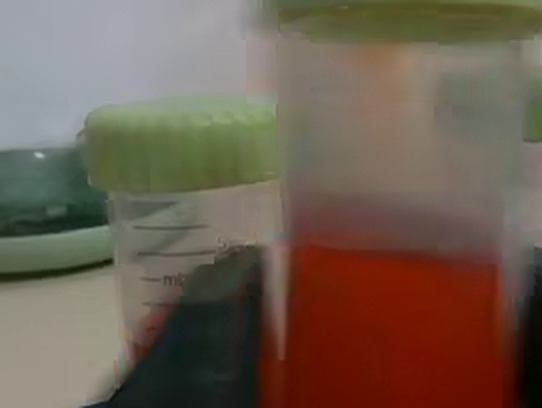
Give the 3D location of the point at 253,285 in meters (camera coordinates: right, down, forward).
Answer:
(-0.002, 0.009, 0.092)

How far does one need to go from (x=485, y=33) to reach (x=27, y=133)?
1.779 feet

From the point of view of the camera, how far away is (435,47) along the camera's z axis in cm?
7.5

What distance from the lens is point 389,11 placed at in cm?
7.3

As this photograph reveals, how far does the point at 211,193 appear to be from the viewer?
12.7 cm

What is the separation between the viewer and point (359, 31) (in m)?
0.075

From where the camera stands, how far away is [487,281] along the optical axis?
83 mm

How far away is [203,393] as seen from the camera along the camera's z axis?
70 millimetres

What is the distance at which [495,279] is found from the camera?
84 mm

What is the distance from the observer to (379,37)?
0.245ft

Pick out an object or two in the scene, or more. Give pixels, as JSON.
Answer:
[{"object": "tube", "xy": [389, 401]}]

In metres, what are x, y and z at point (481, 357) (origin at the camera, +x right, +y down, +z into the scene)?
(0.022, 0.016, 0.083)
